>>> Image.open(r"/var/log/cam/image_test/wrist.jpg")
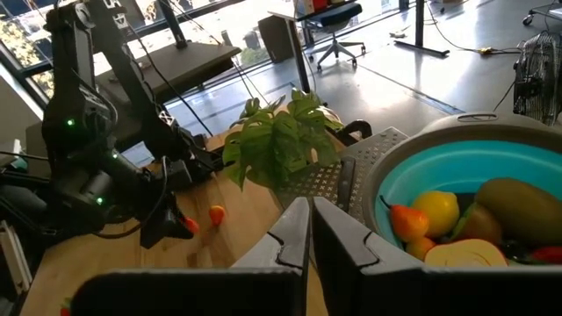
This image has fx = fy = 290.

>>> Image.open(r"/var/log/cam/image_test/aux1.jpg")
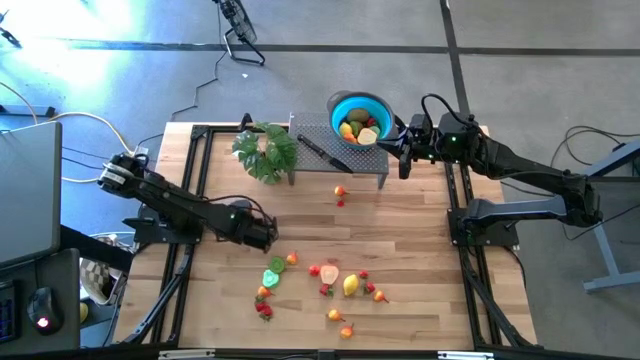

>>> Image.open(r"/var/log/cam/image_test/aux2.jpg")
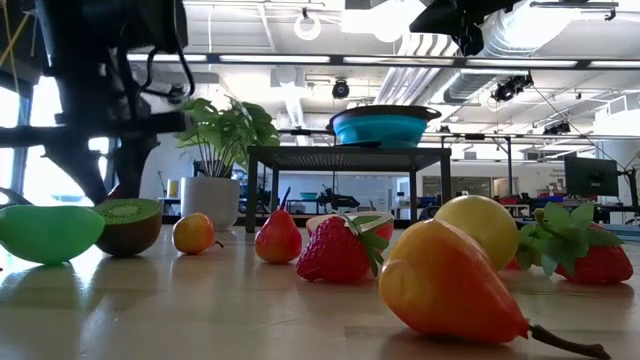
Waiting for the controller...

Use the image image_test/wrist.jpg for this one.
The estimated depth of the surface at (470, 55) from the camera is 257.0 cm.
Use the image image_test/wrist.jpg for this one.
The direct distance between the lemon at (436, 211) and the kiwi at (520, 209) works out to 6.3 cm.
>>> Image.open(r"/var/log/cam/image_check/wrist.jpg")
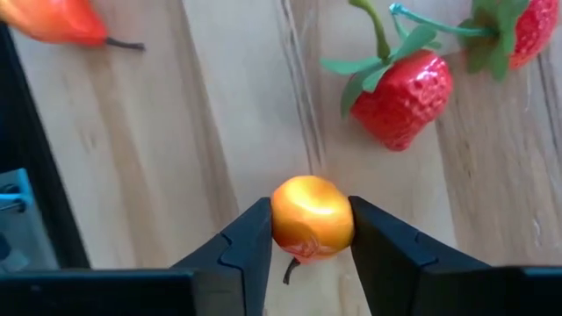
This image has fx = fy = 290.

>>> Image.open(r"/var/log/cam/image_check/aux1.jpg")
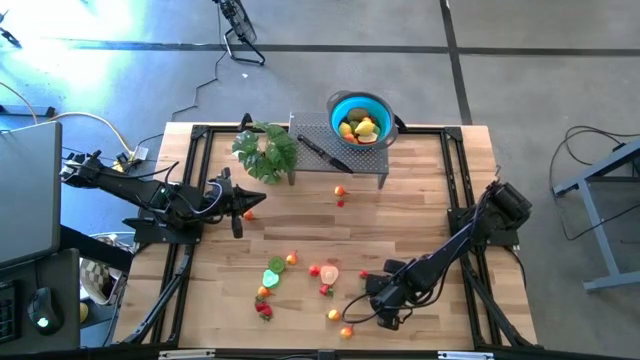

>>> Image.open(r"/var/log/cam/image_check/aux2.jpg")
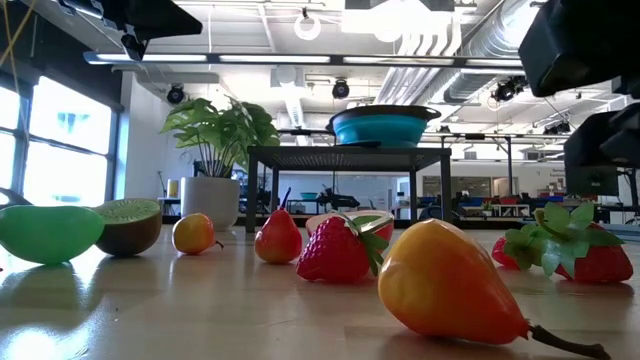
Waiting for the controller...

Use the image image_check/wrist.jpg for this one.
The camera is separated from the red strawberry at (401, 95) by 8.1 cm.
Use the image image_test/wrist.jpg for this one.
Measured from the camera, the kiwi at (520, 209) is 23.6 cm away.
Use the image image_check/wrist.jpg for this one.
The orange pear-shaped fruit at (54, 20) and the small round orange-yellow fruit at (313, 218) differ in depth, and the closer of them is the small round orange-yellow fruit.
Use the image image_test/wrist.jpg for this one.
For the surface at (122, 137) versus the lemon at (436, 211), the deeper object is the surface at (122, 137).
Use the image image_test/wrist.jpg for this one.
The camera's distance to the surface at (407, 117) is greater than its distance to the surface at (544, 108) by 70.0 cm.
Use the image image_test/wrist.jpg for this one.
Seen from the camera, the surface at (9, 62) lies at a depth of 272.0 cm.
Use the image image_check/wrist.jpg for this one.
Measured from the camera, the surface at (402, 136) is 9.1 cm away.
